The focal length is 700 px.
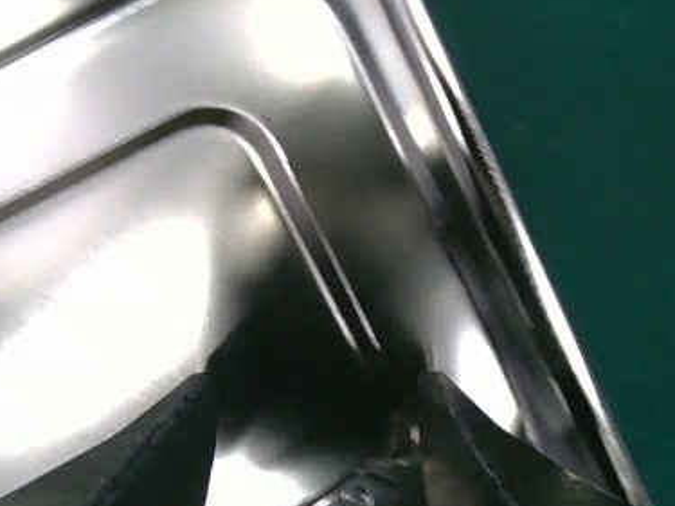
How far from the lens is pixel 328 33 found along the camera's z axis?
135 mm

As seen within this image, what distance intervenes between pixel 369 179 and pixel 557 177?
40 mm

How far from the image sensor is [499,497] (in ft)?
0.264

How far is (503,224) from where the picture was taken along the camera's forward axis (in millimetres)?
141

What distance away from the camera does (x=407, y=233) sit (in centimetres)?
14.2

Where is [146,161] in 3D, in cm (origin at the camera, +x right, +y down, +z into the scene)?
(-3.8, -1.8, 14.1)

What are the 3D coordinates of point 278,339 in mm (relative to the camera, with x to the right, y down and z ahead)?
(-12, 18, 147)

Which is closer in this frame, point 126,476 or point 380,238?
point 126,476

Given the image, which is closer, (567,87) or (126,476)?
(126,476)

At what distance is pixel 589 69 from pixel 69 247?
113mm

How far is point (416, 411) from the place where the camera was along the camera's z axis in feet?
0.487

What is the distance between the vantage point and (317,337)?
14.7cm

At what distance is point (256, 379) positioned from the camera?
0.149 metres

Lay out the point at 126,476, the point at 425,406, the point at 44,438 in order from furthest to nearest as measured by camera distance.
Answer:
the point at 44,438
the point at 425,406
the point at 126,476

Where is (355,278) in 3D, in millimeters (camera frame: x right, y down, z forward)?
(4, 5, 144)

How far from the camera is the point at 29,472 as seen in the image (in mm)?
155

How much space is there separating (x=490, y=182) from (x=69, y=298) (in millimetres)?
90

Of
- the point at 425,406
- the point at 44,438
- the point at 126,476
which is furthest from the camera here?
the point at 44,438

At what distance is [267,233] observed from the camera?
0.143 m

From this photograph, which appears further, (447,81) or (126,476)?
(447,81)

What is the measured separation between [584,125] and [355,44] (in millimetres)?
51

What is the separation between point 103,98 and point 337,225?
0.052 m

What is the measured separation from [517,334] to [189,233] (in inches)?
2.77
